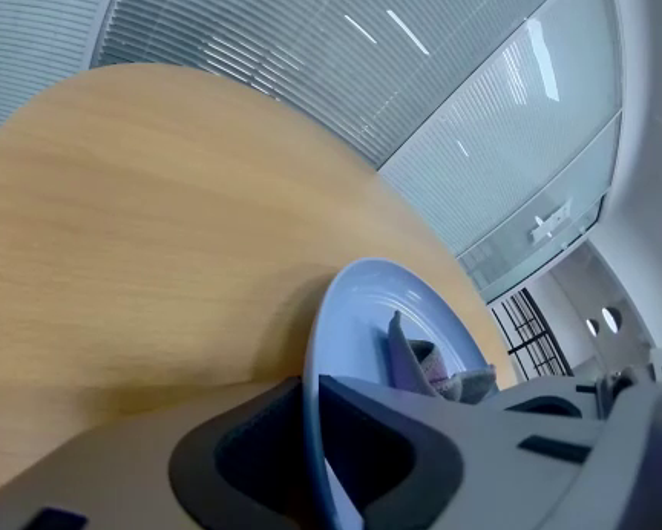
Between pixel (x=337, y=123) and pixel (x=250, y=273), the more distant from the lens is pixel (x=337, y=123).
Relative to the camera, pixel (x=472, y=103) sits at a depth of 742 millimetres.
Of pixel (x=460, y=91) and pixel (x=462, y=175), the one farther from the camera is pixel (x=462, y=175).
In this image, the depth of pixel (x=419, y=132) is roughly 812 millimetres.
